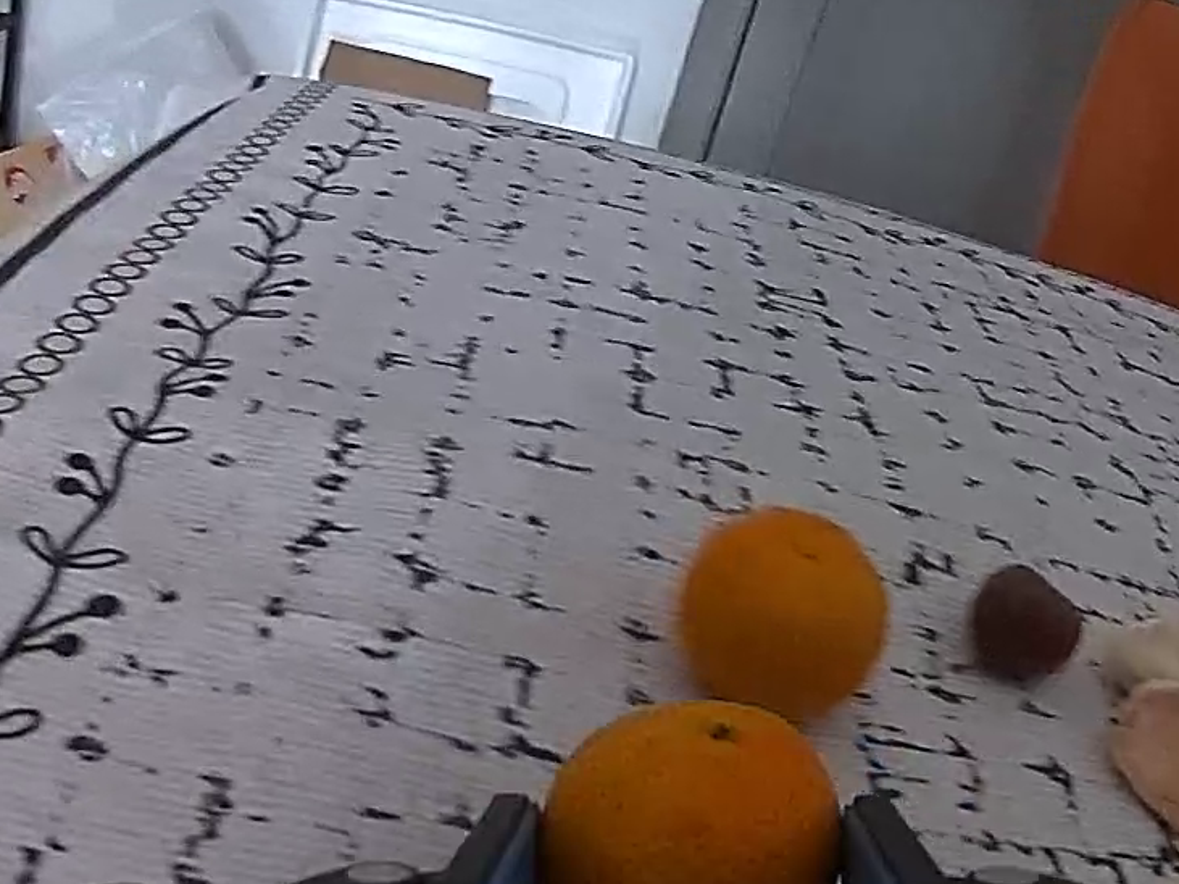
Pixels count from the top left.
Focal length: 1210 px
- In a top-to-bottom list of what's in the photo, would the dark red fruit at (x=1023, y=625) be placed after the orange at (x=692, y=847)?
= no
- Would the dark red fruit at (x=1023, y=625) need a longer hook than the orange at (x=692, y=847) to pull it in to the camera?
= yes
- If someone at the camera is told to take the rightmost of the two, which do they pick, the orange at (x=692, y=847) or the dark red fruit at (x=1023, y=625)?
= the dark red fruit
- If you rotated the image a full 360 degrees, which side of the dark red fruit at (x=1023, y=625) would the orange at (x=692, y=847) be on, right or left?
= left
